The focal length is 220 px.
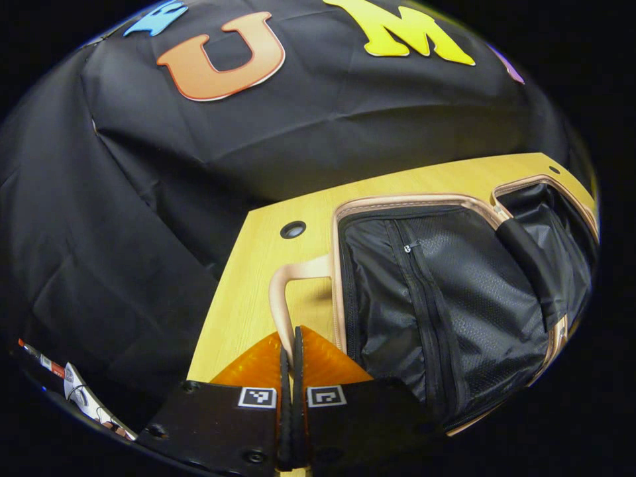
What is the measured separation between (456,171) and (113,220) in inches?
30.63

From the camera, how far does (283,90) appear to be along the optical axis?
11.73 inches

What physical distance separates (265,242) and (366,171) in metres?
0.27

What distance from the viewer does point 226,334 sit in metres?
0.24

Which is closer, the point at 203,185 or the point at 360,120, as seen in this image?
the point at 360,120

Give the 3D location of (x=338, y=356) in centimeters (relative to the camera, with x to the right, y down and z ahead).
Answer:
(1.4, 7.5, 10.0)

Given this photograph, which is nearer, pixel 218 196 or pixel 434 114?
pixel 434 114

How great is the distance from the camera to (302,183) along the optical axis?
0.44m

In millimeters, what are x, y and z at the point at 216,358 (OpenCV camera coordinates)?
(-125, 177, 207)

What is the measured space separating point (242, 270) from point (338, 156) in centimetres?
31.5

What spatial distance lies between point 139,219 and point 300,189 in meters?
0.38

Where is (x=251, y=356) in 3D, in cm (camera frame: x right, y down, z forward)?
(-3.5, 7.4, 9.4)

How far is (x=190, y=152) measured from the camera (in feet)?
1.17

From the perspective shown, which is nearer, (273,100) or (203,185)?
(273,100)

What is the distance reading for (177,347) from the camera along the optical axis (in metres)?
0.39

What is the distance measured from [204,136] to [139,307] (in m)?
0.46

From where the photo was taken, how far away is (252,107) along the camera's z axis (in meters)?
0.32

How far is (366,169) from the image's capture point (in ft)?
1.39

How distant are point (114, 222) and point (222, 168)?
0.28 m

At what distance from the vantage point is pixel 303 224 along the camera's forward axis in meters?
0.39

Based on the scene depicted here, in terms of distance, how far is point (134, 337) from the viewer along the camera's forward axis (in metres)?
0.29
